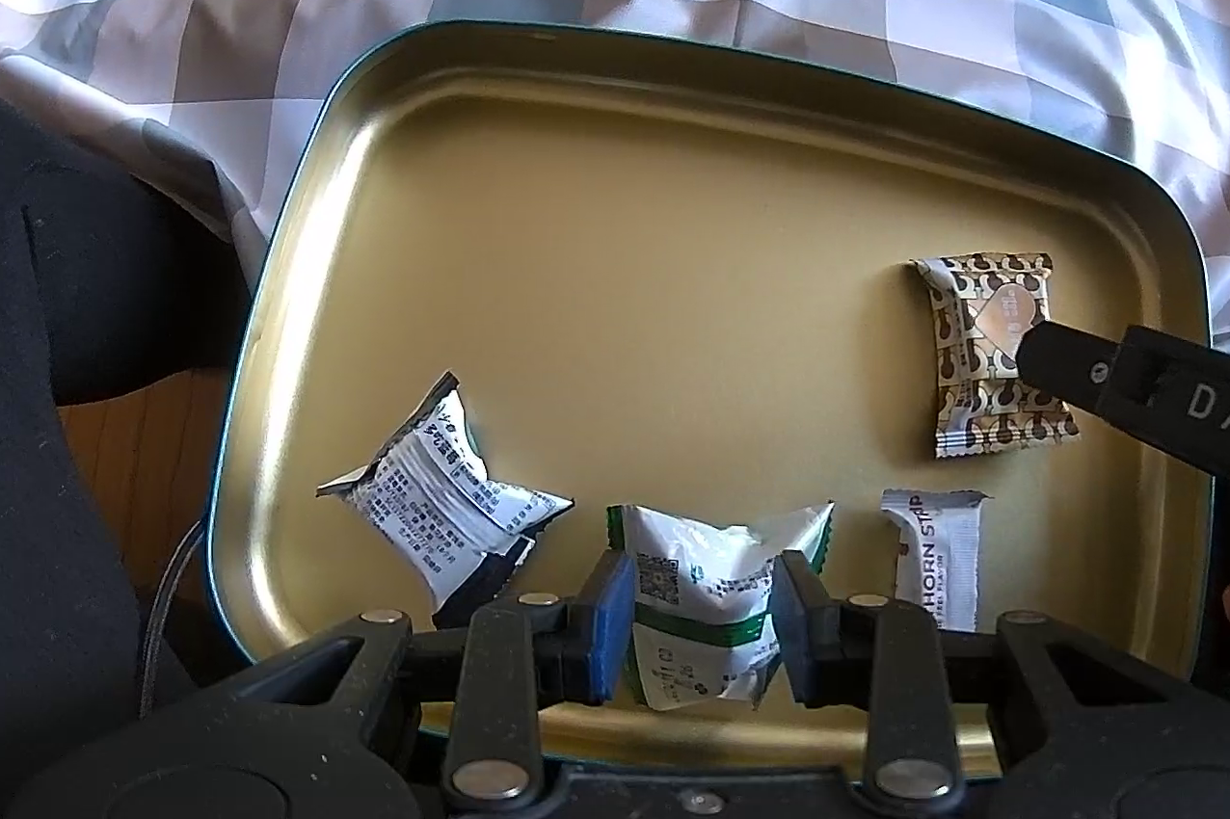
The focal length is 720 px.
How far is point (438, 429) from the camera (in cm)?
17.9
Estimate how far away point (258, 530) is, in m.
0.18
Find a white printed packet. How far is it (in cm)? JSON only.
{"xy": [449, 495], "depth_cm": 17.2}
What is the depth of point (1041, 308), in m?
0.21
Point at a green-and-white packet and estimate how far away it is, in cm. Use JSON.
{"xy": [700, 582], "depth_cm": 16.8}
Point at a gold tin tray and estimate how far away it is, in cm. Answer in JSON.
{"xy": [603, 177], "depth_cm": 22.4}
